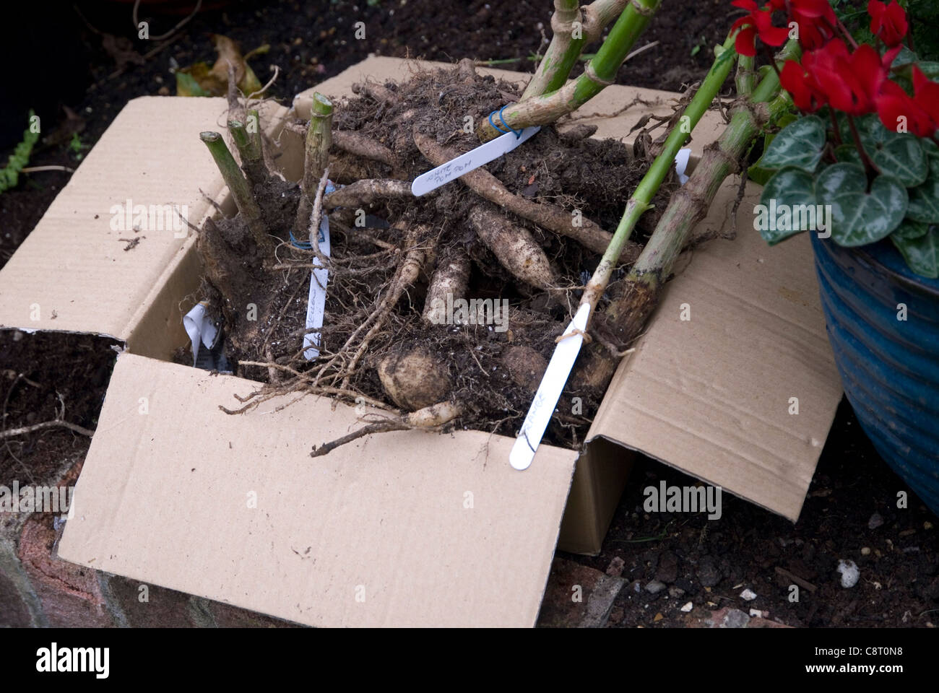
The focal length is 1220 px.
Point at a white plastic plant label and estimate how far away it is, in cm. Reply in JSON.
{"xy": [548, 392], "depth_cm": 95.0}
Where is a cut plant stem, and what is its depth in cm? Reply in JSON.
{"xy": [691, 208], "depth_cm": 98.5}
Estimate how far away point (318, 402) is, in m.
0.977
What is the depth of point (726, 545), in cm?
98.9
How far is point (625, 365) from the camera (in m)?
0.963
